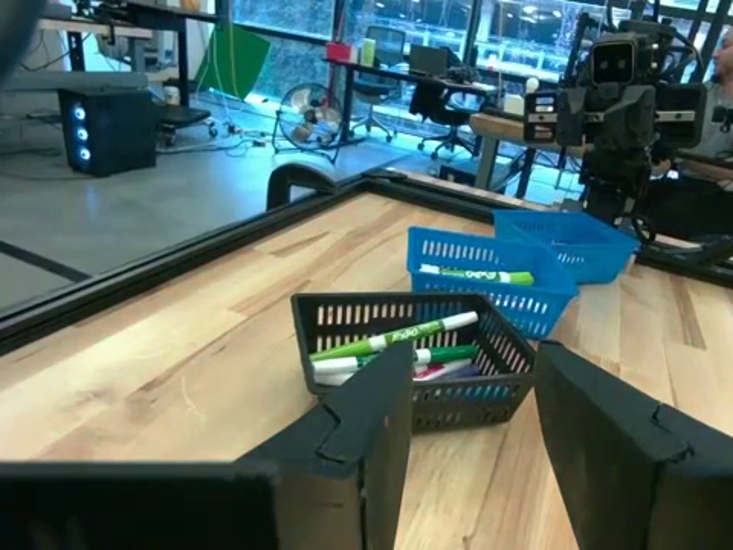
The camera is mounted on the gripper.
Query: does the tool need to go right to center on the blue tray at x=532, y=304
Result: Yes.
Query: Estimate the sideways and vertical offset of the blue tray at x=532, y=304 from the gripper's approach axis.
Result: Right: 77 millimeters, down: 114 millimeters.
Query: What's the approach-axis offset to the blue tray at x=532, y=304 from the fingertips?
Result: 307 millimeters.
